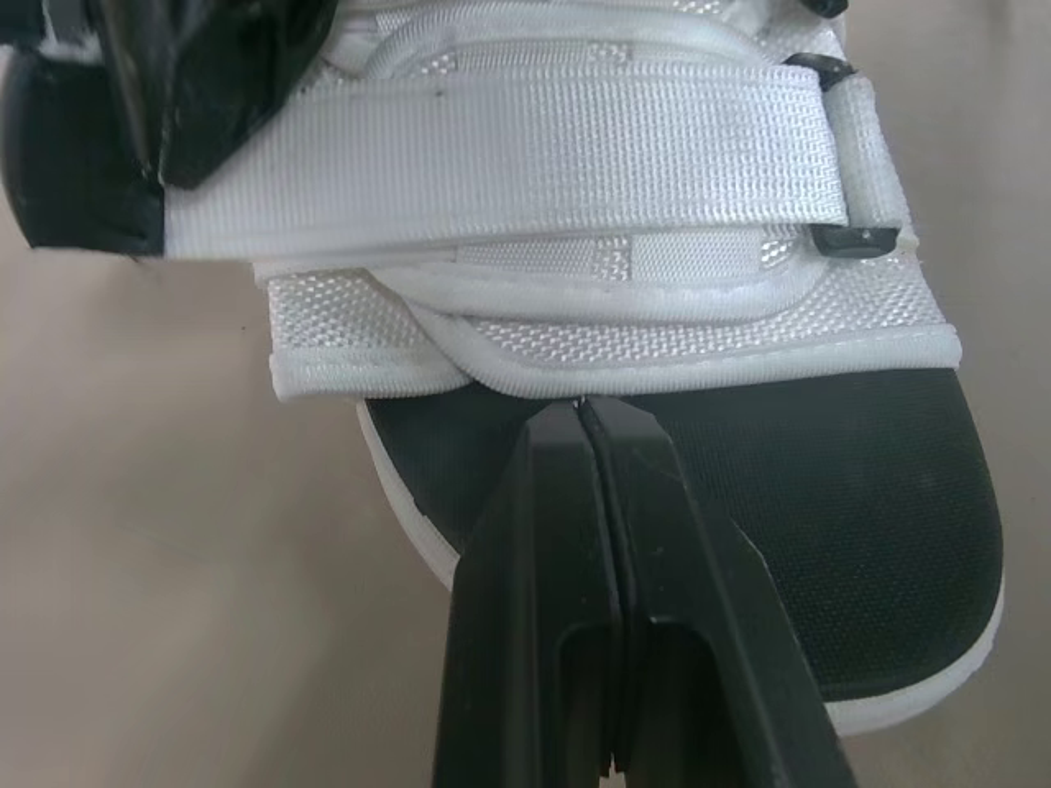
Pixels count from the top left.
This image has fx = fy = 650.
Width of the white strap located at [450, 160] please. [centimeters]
2.7 centimeters

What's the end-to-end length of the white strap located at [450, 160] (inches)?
4.0 inches

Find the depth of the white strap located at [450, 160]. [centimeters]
10.1 centimeters

